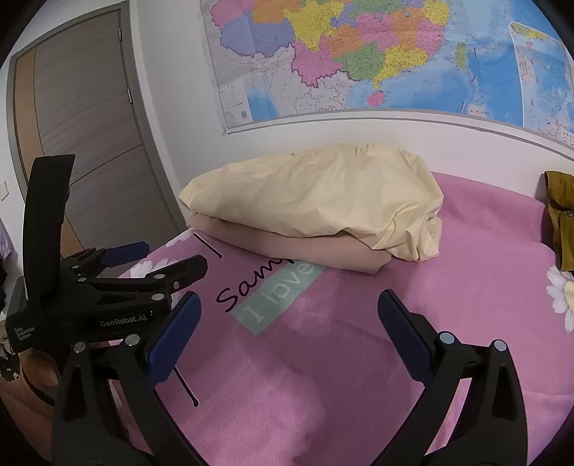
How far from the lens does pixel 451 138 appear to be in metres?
0.277

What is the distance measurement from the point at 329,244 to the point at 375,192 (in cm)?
8.0

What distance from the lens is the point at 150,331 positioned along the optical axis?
0.069 meters

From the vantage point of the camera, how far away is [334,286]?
21.9 centimetres

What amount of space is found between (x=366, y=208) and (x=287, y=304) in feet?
0.422

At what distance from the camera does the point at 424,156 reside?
33.3 cm

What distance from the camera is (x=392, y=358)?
0.137 m

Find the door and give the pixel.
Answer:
(81, 119)

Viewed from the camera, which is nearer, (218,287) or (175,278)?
(175,278)

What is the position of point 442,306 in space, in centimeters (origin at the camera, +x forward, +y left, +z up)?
(15.7, -14.3, -6.6)

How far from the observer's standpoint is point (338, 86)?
36.2cm

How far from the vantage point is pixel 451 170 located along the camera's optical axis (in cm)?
30.6

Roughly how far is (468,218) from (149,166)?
137.8 centimetres

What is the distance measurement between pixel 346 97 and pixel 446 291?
38.7cm

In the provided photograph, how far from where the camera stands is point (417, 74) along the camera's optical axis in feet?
0.814

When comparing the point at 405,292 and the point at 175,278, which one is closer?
the point at 175,278

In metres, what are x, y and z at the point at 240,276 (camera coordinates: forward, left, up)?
(0.260, 0.056, -0.051)
